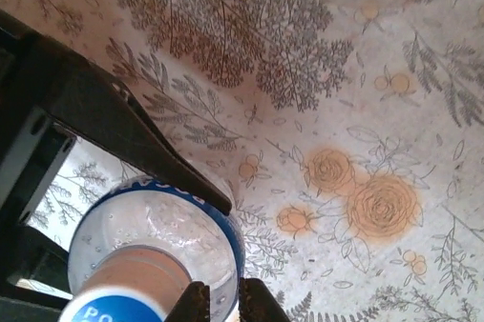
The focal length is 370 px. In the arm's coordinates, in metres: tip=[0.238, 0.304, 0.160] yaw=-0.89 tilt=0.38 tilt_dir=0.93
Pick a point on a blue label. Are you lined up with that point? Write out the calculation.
Blue label: at (216, 218)
Going straight down, the gripper lands at: (233, 256)
Error right in the image ≈ -0.006 m
Error up in the image ≈ 0.012 m
Image right, in the arm's axes = (cos(yaw), sin(yaw)) = (cos(-0.89), sin(-0.89)) = (0.629, -0.777)
Image up, in the arm's axes = (-sin(yaw), cos(yaw)) = (0.777, 0.629)
Move = error right × image right + error up × image up = -0.006 × (0.629, -0.777) + 0.012 × (0.777, 0.629) = (0.006, 0.012) m
New position = tip + move = (0.238, 0.304) + (0.006, 0.012) = (0.244, 0.316) m
Length of the move = √(0.006² + 0.012²) = 0.013 m
Lined up (within 0.02 m)? 0.013 < 0.02, so yes
